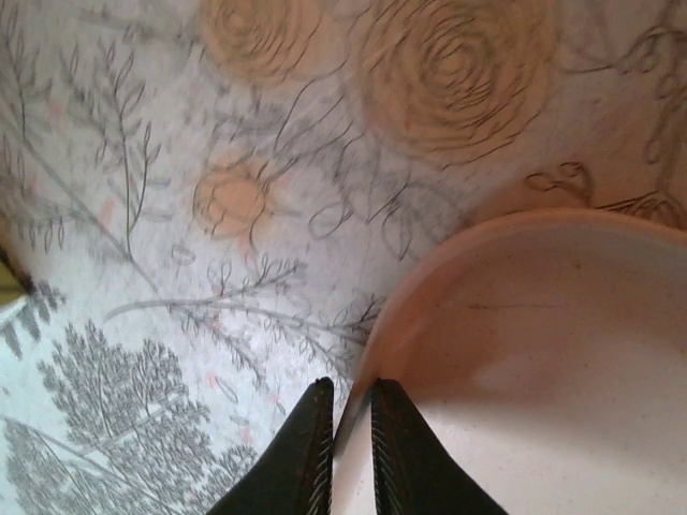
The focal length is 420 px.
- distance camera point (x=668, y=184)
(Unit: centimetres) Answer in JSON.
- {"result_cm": 7.5}
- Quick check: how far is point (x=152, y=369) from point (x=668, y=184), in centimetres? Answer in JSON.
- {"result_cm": 13.0}
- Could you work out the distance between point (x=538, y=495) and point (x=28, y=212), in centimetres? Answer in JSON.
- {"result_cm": 15.3}
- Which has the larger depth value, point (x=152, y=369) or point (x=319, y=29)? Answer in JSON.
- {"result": "point (x=152, y=369)"}
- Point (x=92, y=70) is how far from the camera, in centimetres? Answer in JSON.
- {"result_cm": 9.8}
